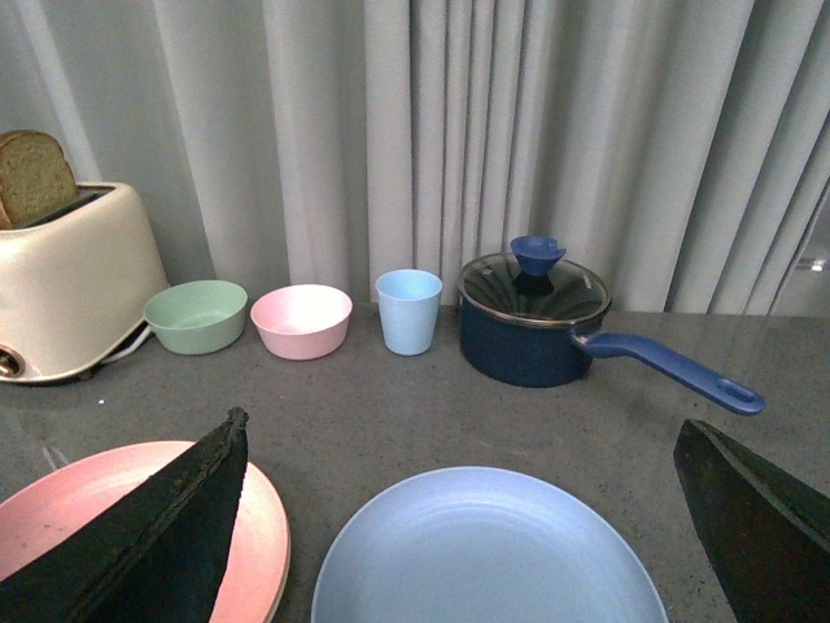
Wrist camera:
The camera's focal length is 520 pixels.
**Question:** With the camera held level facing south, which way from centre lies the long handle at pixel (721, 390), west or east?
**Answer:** West.

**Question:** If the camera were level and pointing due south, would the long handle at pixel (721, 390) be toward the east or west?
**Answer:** West.

